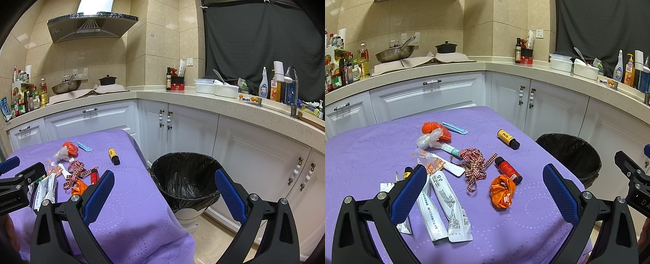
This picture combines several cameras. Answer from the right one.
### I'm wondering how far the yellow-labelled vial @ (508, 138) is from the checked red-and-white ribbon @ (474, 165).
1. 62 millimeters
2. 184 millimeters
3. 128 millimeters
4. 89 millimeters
3

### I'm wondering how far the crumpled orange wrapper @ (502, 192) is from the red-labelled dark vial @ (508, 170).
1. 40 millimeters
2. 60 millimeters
2

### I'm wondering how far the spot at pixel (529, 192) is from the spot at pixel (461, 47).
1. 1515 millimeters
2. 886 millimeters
1

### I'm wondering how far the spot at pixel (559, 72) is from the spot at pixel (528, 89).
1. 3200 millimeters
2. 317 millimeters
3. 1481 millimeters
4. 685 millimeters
2

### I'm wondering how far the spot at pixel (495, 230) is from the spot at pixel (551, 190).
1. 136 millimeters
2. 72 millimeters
1

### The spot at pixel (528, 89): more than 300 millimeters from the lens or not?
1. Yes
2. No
1

